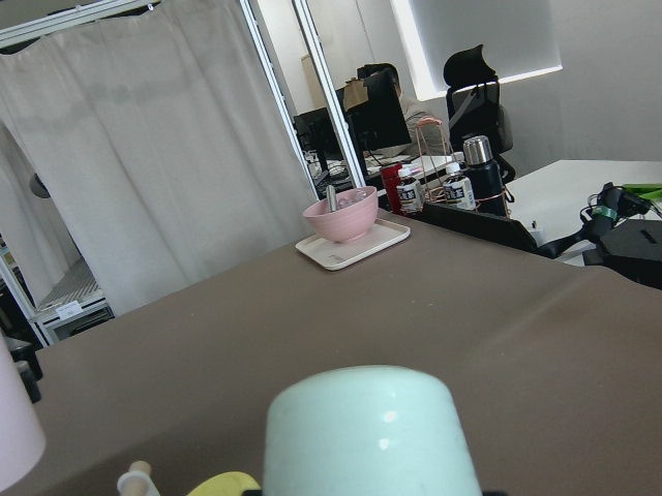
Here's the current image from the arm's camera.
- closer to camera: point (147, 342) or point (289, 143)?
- Point (147, 342).
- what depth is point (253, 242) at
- 197 cm.
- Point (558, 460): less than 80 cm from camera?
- Yep.
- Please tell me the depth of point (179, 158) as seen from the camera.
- 185 cm.
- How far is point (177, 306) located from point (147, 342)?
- 17 cm.
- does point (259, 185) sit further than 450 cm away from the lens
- Nope.
